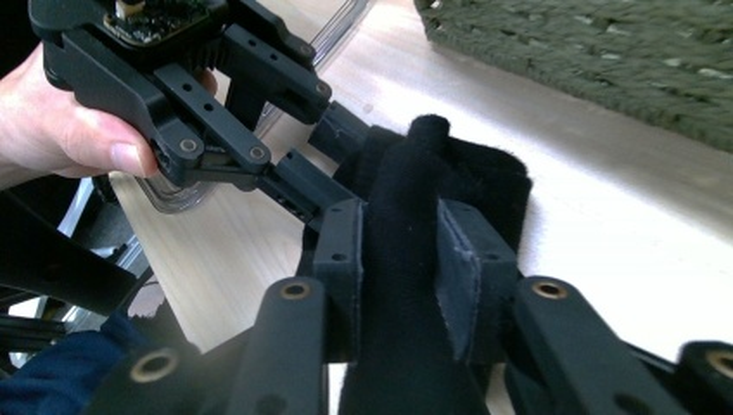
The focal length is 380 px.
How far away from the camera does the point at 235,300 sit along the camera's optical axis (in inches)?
7.32

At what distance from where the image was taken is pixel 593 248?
127mm

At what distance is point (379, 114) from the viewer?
0.19 meters

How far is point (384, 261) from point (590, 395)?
0.05 meters

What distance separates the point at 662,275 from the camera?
11.6 cm

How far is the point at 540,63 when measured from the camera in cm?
15.0

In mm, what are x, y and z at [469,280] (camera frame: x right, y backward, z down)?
(20, -73, 15)

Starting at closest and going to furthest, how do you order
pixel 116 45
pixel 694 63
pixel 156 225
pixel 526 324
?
pixel 526 324, pixel 694 63, pixel 116 45, pixel 156 225

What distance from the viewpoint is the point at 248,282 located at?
0.19m

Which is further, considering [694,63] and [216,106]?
[216,106]

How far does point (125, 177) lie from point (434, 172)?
26.1 centimetres

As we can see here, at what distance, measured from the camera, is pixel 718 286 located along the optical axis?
0.358 feet

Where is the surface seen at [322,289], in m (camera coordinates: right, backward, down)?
(-0.008, -0.068, 0.015)

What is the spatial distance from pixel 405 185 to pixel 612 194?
83mm

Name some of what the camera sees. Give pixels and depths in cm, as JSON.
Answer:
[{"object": "sock", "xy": [467, 182], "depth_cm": 10.0}]

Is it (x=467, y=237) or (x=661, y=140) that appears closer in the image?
(x=467, y=237)

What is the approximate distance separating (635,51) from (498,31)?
0.05 metres

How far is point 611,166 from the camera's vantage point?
13.5cm
